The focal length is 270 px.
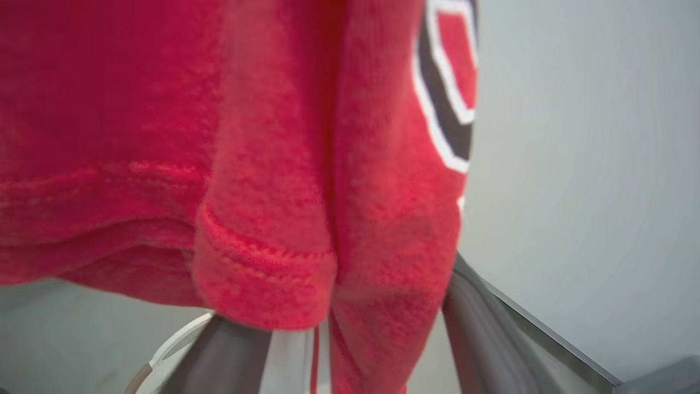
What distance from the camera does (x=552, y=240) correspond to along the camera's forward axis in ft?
1.627

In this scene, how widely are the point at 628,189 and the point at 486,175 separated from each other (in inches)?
8.32

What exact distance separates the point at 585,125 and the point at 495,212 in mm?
215

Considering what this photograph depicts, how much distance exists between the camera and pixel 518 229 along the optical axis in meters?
0.530

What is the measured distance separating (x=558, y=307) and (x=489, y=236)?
19.3 centimetres

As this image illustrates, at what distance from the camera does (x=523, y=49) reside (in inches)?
16.50

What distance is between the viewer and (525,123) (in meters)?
0.458

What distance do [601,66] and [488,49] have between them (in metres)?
0.164

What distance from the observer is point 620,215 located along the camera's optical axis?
41.5 cm

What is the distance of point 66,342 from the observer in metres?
0.426

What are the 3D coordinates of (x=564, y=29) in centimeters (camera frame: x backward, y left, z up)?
(-37.8, -31.6, 24.4)

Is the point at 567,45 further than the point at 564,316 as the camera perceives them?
No

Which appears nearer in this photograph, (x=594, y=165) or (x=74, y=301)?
(x=594, y=165)

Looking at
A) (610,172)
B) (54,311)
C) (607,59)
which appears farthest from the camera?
(54,311)

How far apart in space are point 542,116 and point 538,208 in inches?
6.59

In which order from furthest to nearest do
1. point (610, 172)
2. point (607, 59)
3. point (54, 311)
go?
1. point (54, 311)
2. point (610, 172)
3. point (607, 59)

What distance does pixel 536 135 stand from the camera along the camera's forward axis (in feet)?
1.488

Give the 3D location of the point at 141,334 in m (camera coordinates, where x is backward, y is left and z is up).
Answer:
(-0.466, 0.373, -0.249)

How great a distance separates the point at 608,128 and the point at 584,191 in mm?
107

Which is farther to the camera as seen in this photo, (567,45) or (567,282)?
(567,282)

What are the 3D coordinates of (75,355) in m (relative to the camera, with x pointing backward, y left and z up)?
(-0.417, 0.457, -0.266)

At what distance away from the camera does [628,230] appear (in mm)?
415

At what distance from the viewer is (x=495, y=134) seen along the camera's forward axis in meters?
0.495
